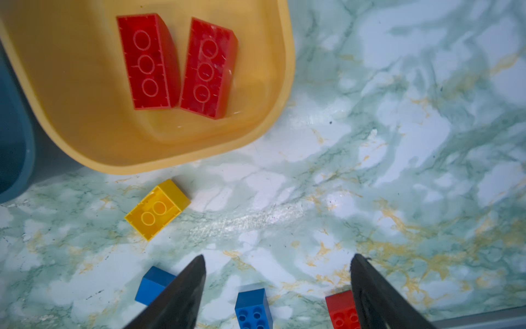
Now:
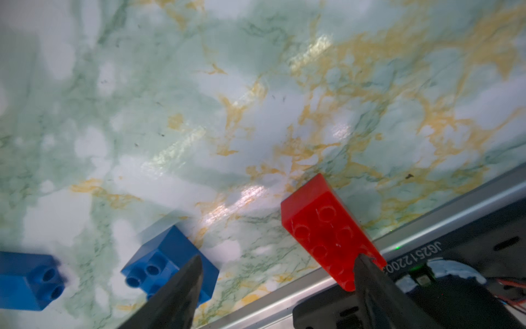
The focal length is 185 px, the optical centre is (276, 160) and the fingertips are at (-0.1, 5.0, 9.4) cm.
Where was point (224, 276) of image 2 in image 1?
[274, 326]
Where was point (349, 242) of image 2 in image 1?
out of view
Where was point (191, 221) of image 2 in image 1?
[274, 289]
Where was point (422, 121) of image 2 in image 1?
[404, 283]
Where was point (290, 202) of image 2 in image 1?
[331, 300]
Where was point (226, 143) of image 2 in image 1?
[313, 260]
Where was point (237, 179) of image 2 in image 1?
[309, 278]
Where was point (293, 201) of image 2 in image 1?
[333, 300]
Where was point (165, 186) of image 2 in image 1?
[271, 268]
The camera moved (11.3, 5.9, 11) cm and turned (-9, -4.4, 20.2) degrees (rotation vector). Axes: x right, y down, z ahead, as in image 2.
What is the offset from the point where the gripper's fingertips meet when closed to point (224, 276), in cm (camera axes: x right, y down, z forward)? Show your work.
In image 1: (274, 326)
Lens distortion: small
Without the rotation = (274, 326) rotated by (9, 4.4, -20.2) degrees = (334, 271)
Shift in x = 334 - 224 = 110 px
Pixels from centre = 334 - 276 = 58 px
Depth = (focal length · move right - pixels from centre · move ahead) / shift = (185 · 11.3 - 58 · 11) / 110 = (2090.5 - 638) / 110 = 1452.5 / 110 = 13.2 cm
Right of the camera ≈ -3.8 cm
Down from the camera ≈ 7.8 cm
From the fingertips = (right, down, depth) - fingertips = (-3.8, 7.8, 13.2) - (-0.1, 5.0, 9.4) = (-3.7, 2.8, 3.8) cm
Between the fingers? no
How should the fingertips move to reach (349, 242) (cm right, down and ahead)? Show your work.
In image 1: out of view, so can't triangulate
Depth ≈ 9.9 cm
Right of the camera ≈ 3.9 cm
Down from the camera ≈ 4.1 cm
From the fingertips = (right, down, depth) - fingertips = (3.9, 4.1, 9.9) - (-0.1, 5.0, 9.4) = (4.0, -0.9, 0.5) cm
Between the fingers? maybe
